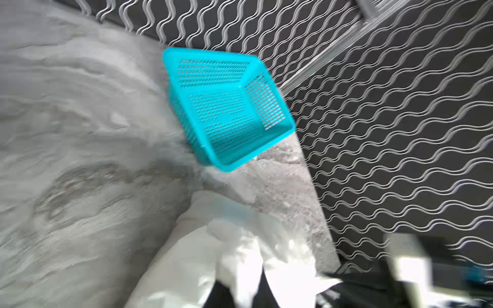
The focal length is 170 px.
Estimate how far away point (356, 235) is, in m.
0.614
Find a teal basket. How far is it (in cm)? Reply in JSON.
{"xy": [230, 107], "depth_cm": 55.0}
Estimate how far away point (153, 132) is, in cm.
36.9
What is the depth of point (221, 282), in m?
0.062
